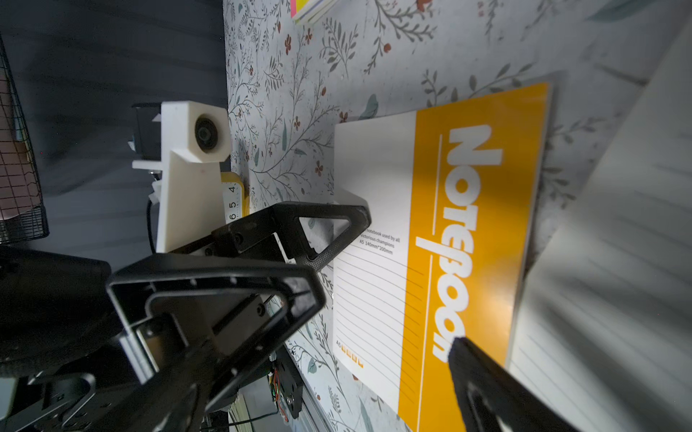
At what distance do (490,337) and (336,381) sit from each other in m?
0.18

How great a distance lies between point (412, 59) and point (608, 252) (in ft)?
0.41

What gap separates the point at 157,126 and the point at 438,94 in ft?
0.48

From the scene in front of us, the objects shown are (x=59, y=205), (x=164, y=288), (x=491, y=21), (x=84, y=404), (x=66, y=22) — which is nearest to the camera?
(x=164, y=288)

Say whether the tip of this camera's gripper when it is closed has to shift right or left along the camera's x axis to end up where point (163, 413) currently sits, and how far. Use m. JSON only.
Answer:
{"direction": "left", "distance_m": 0.049}

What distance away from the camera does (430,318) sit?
150mm

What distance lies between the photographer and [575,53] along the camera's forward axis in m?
0.09

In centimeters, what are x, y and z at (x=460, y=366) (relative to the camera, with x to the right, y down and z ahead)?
(4.6, 5.3, 8.9)

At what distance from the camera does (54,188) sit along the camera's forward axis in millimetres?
425

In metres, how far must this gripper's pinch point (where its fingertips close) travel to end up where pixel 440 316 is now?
0.08

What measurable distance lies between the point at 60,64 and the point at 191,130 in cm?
49.0

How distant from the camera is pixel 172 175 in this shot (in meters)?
0.12

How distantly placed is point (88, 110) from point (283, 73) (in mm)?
398

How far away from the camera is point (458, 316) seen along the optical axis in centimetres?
13.5

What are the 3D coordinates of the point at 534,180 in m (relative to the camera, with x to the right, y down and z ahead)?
(0.084, -0.012, 0.101)

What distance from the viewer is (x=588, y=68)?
0.09 m

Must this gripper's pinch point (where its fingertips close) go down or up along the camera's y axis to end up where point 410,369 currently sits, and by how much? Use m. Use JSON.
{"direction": "down", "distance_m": 0.051}

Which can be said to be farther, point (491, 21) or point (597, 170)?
point (491, 21)

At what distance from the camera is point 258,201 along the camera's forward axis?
399 millimetres

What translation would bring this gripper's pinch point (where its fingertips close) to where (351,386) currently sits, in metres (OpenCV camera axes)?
(0.015, 0.104, 0.134)

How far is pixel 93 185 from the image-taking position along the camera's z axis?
0.45m

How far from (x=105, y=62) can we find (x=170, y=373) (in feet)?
1.84

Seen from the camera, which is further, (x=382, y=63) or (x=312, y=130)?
(x=312, y=130)

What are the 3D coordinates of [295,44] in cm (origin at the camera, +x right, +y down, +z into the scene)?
(-4.1, -16.1, 24.9)

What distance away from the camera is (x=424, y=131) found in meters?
0.14

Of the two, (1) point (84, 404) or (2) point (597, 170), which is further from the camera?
(1) point (84, 404)

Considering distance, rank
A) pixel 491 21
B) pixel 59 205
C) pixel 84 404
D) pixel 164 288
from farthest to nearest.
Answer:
pixel 59 205, pixel 84 404, pixel 491 21, pixel 164 288
